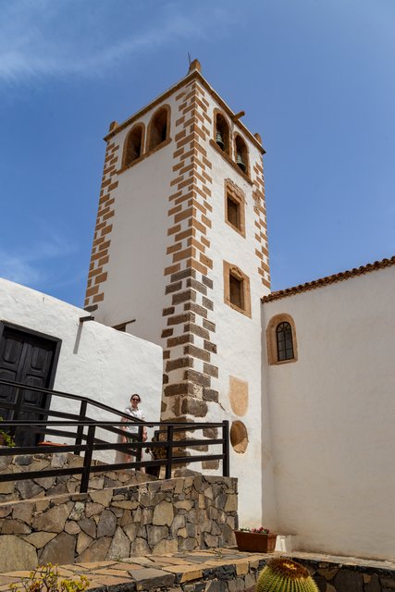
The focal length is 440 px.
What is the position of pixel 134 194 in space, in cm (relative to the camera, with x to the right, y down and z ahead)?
(-172, -277, 1200)

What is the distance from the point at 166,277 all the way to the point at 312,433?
15.4ft

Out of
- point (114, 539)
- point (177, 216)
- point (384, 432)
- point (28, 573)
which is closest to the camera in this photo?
point (28, 573)

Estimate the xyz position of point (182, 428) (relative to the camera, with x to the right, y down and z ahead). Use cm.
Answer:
(-22, 199, 660)

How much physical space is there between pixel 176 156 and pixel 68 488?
28.3ft

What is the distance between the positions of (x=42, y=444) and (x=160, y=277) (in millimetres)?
4620

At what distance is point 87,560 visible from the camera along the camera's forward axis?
4.43 meters

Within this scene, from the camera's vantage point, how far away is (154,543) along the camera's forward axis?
5273 millimetres

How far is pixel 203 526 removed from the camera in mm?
6094

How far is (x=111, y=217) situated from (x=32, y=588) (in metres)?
10.4

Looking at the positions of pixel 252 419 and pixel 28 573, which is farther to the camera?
pixel 252 419

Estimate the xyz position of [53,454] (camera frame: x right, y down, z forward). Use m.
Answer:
(-1.84, 2.02, 5.59)

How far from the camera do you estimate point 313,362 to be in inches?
401

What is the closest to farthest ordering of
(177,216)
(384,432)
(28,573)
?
1. (28,573)
2. (384,432)
3. (177,216)

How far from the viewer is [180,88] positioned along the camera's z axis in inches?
505

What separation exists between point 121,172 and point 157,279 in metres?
4.72

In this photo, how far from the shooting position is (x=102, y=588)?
3.30 metres

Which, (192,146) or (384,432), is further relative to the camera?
(192,146)

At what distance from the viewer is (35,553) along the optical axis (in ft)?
13.2

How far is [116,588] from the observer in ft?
11.2

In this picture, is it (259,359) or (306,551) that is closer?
(306,551)

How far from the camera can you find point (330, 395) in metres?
9.63

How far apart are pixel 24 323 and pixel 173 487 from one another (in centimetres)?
341
